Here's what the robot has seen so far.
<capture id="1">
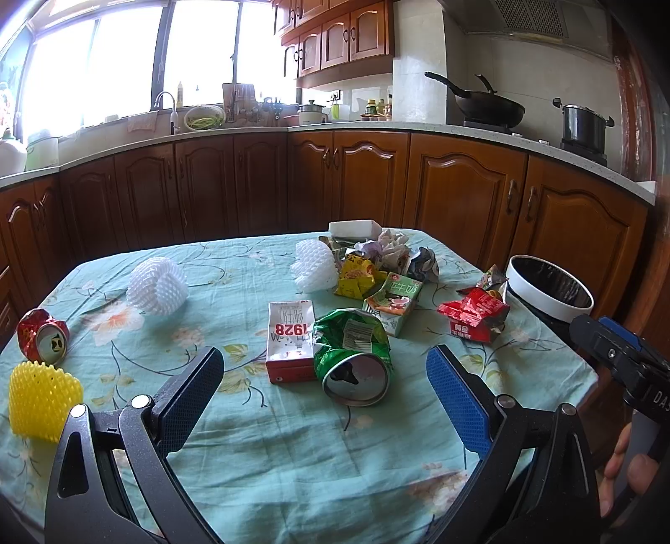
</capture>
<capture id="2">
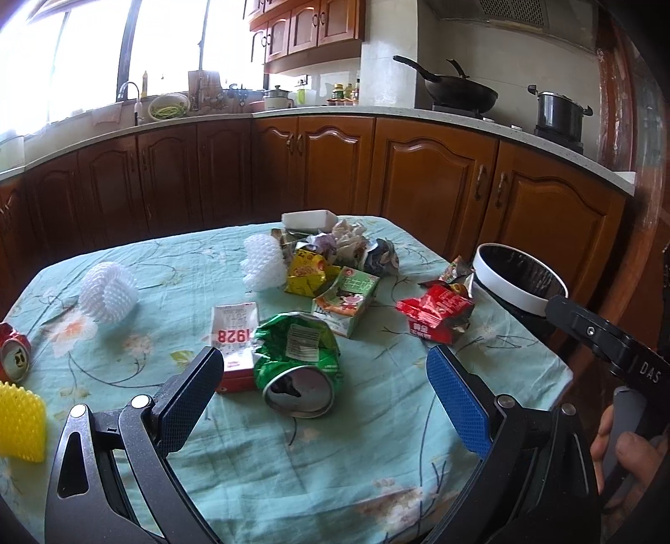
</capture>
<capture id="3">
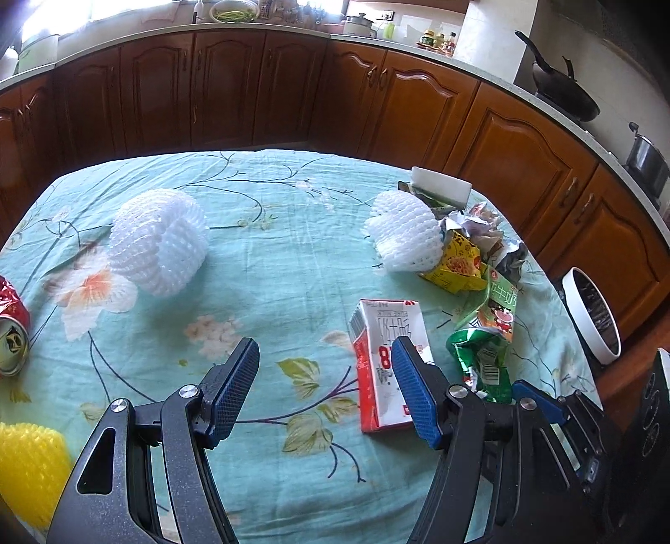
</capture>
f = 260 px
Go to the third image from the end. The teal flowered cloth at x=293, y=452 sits 0.149 meters from the camera.
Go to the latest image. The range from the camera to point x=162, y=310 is 0.161 meters.
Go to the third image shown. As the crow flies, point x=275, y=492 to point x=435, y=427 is 0.100 meters.
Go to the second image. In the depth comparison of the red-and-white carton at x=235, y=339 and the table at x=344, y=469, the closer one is the table.
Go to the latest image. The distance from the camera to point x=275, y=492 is 0.102 meters.
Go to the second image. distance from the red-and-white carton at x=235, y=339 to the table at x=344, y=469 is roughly 0.137 meters
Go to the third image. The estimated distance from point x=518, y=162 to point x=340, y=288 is 0.757 meters.
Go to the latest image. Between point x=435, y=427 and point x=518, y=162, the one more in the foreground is point x=435, y=427.
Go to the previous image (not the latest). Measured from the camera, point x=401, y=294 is 0.324 meters away.
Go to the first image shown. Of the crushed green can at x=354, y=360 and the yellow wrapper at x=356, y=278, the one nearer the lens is the crushed green can.
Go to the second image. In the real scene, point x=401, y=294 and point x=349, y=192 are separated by 0.790 meters, point to point.
